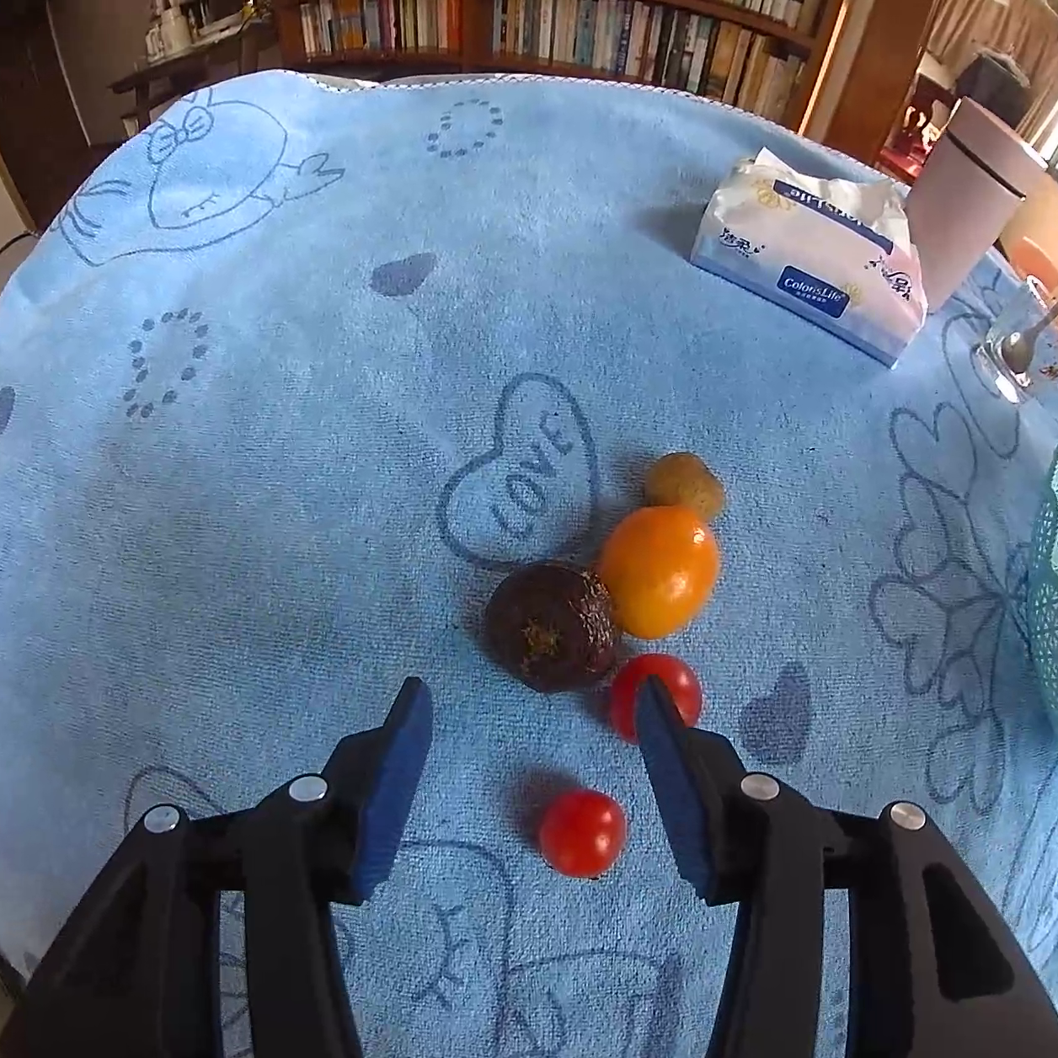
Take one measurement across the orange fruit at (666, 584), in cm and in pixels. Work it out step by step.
Actual size ≈ 3.8 cm
Endpoints: (637, 511), (683, 626)
Size in pixels = √((683 - 637)² + (626 - 511)²) = 124 px
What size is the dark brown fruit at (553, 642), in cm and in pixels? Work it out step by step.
Actual size ≈ 3.6 cm
Endpoints: (535, 563), (564, 690)
Size in pixels = √((564 - 535)² + (690 - 563)²) = 130 px
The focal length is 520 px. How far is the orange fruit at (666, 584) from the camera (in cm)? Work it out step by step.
Distance from the camera = focal length · actual size / size in pixels = 520 · 3.8 / 124 = 15.9 cm
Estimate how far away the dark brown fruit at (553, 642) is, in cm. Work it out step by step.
Distance from the camera = focal length · actual size / size in pixels = 520 · 3.6 / 130 = 14.4 cm
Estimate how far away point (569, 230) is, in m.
0.235
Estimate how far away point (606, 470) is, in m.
0.190
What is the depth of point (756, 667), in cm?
16.9
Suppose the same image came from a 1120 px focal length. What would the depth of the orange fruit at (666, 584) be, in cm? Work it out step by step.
Distance from the camera = focal length · actual size / size in pixels = 1120 · 3.8 / 124 = 34.3 cm
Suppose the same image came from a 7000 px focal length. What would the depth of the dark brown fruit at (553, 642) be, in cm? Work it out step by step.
Distance from the camera = focal length · actual size / size in pixels = 7000 · 3.6 / 130 = 193.8 cm
